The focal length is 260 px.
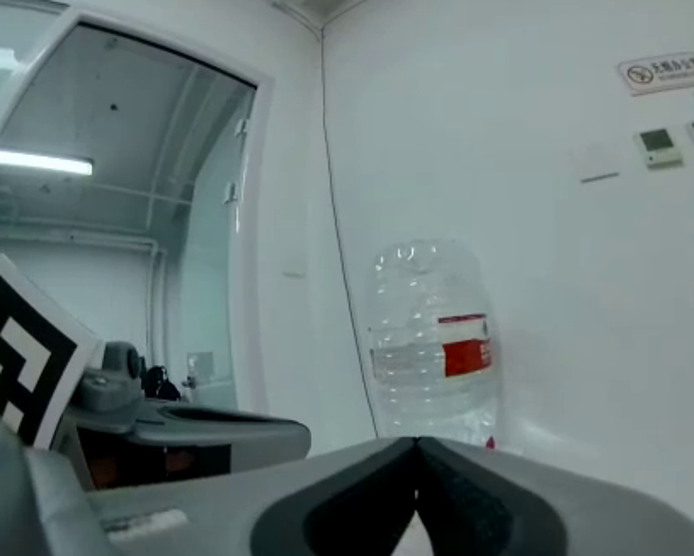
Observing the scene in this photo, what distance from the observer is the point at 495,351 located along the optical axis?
542mm

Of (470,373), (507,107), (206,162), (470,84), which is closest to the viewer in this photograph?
(470,373)

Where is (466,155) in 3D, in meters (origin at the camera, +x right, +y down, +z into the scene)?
(0.326, -0.365, 0.657)

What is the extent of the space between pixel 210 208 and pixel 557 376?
1696 mm

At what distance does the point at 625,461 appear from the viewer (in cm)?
25.7

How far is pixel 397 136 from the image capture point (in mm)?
862

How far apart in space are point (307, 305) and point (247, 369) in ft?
1.15

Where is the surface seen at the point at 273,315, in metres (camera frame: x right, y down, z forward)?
(-0.291, 0.141, 1.016)

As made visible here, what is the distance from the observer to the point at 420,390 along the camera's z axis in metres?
0.42

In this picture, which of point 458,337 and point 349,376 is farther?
point 349,376

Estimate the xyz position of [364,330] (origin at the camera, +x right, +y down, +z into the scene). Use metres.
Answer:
(0.058, 0.180, 0.871)

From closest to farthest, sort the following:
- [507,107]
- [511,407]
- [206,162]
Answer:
[511,407], [507,107], [206,162]

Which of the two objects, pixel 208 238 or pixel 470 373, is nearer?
pixel 470 373

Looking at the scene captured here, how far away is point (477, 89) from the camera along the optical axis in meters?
0.65

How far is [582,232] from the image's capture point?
41.8 cm

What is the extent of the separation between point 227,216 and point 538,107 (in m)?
1.20

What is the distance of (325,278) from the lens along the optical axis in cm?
104.6

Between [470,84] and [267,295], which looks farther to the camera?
[267,295]

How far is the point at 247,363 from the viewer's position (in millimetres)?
918

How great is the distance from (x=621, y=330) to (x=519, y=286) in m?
0.26

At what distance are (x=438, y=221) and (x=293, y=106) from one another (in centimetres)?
108.3

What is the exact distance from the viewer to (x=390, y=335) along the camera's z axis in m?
0.49

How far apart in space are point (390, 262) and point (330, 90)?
121.0 centimetres
